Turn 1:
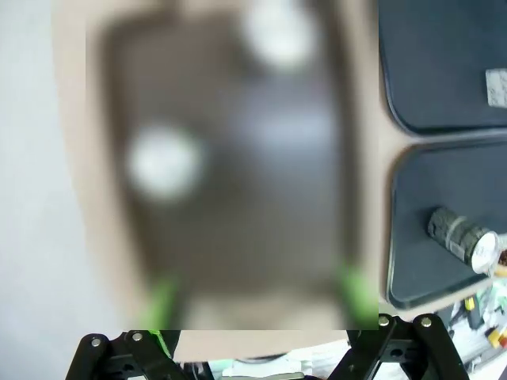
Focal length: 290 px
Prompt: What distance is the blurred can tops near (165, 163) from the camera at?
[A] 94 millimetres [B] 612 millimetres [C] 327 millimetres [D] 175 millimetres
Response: [C] 327 millimetres

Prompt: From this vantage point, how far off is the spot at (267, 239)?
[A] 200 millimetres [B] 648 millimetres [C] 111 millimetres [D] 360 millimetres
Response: [D] 360 millimetres

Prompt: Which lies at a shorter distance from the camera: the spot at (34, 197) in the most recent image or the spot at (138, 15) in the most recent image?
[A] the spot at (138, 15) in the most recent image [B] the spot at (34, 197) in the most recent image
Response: [A] the spot at (138, 15) in the most recent image

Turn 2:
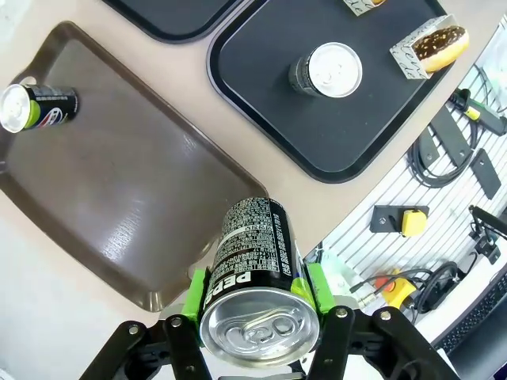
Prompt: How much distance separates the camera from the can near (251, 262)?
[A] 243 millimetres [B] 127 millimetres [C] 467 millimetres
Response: [B] 127 millimetres

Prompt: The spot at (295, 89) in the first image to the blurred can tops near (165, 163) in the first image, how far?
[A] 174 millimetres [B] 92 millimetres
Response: [A] 174 millimetres

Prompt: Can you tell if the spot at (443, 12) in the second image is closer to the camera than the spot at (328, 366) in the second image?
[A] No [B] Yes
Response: [A] No

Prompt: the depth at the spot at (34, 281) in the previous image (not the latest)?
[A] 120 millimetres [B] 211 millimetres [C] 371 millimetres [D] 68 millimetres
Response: [C] 371 millimetres

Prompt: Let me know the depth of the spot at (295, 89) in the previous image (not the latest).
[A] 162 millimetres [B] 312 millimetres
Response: [B] 312 millimetres

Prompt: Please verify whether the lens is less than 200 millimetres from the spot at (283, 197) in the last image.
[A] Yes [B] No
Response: [B] No

